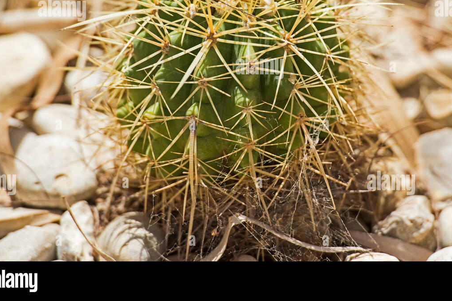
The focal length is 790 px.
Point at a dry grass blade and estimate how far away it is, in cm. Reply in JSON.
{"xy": [276, 233], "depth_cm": 38.2}
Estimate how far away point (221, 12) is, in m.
0.384
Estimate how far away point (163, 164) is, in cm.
39.2
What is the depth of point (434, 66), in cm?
56.4
